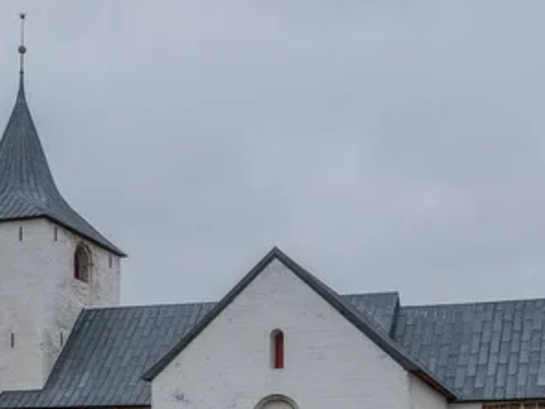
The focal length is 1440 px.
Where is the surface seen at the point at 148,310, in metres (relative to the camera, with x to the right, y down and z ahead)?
(-3.45, 2.94, 39.81)

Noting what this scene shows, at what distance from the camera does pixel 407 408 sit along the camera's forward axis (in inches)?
1234

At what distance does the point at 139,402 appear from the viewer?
118 ft

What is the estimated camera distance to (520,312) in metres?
37.5

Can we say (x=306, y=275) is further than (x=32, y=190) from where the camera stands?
No

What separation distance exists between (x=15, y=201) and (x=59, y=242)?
5.85 feet

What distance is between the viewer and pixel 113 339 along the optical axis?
128 feet

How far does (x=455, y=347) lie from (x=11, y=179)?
44.3 ft

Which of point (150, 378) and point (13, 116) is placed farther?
point (13, 116)

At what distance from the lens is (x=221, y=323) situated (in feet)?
109

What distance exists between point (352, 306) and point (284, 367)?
360 centimetres

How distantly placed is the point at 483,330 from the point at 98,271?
37.6 feet

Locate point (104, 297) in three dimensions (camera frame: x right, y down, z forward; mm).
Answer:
(-4913, 2713, 41825)

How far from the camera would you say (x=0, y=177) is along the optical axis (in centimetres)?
4105

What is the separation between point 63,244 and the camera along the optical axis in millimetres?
39290

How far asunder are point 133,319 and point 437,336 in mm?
8455

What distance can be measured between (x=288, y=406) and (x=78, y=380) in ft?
24.6

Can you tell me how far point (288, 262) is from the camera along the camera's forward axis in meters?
32.8

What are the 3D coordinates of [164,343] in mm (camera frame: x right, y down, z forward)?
(-2881, 3718, 38312)

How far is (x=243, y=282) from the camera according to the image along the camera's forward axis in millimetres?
33054
